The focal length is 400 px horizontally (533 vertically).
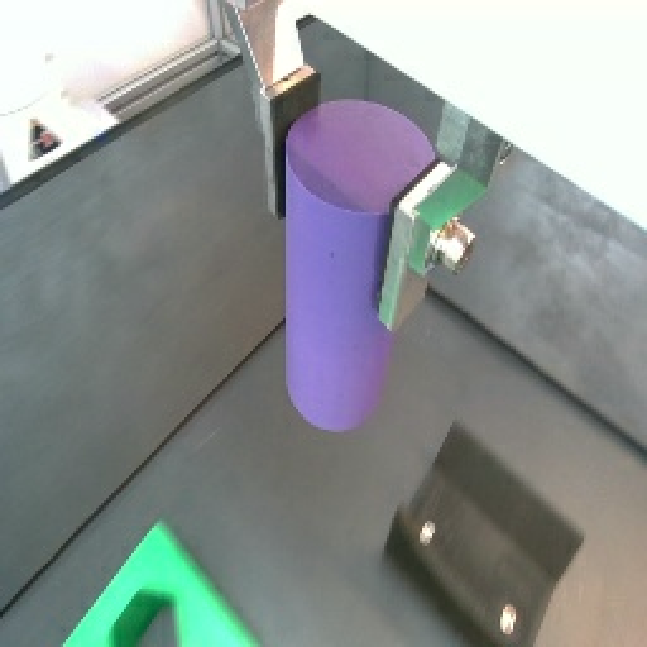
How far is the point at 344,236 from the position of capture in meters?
0.126

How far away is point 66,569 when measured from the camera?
345 millimetres

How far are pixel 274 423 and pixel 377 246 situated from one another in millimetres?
302

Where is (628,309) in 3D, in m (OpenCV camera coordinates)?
(0.308, -0.012, 0.386)

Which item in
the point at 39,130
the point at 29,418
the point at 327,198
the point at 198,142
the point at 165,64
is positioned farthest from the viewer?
the point at 165,64

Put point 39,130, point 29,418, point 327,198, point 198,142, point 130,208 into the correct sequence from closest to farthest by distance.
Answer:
point 327,198
point 29,418
point 130,208
point 198,142
point 39,130

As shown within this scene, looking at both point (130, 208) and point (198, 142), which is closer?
point (130, 208)

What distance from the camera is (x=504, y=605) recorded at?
0.319 meters

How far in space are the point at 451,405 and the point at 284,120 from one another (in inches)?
13.18

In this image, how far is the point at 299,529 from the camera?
0.358 m

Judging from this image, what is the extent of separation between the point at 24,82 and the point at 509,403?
595 mm

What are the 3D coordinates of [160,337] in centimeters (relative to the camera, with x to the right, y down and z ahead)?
(-15.5, 0.8, 39.5)

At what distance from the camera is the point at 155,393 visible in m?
0.391

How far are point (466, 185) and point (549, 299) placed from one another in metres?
0.377

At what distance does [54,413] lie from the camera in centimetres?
34.6

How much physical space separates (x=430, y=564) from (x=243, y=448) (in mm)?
195

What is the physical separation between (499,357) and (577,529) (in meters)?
0.159

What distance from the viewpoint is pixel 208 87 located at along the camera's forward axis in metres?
0.421

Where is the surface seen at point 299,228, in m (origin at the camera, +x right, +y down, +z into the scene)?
(-0.006, -0.025, 0.136)

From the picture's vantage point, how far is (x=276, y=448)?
396 millimetres

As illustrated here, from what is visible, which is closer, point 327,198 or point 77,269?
point 327,198

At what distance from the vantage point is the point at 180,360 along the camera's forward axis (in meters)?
0.405
